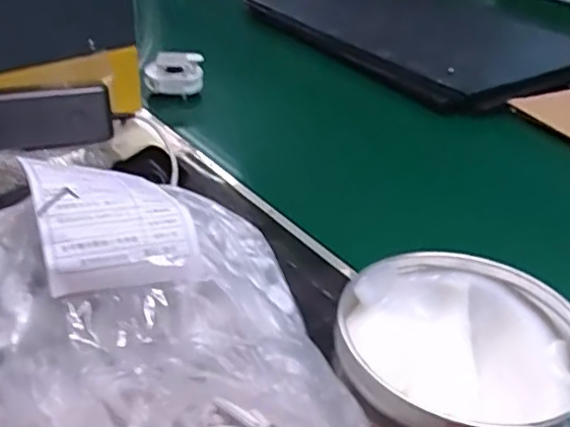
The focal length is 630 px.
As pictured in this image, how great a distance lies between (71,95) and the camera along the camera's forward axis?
21.52 inches

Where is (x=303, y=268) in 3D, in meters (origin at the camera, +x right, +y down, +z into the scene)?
(0.015, 0.046, 0.527)

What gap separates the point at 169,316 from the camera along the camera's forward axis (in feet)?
1.000

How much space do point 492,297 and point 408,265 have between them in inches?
2.08

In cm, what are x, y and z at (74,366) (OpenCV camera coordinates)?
(-9.8, 7.1, 28.3)

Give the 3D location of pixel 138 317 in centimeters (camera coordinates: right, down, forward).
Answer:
(-7.1, 5.1, 29.9)

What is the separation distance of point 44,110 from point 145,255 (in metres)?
0.312

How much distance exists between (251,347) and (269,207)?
325 mm

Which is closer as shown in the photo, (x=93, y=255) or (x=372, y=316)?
(x=93, y=255)

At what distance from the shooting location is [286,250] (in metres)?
0.539

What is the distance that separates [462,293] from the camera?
0.381 meters

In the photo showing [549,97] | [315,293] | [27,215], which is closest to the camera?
[27,215]

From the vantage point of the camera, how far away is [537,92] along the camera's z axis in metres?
0.861

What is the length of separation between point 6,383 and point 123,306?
73 mm

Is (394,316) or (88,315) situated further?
(394,316)

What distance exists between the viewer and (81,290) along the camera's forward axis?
0.292 m

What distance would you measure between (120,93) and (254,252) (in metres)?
0.361

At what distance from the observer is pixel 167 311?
30.6 cm

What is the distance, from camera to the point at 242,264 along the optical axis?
1.232 ft

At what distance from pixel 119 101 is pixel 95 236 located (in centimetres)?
42.5

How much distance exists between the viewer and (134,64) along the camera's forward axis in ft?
2.154

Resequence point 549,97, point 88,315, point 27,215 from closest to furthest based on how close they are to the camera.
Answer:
1. point 88,315
2. point 27,215
3. point 549,97

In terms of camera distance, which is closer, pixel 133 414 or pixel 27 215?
pixel 133 414
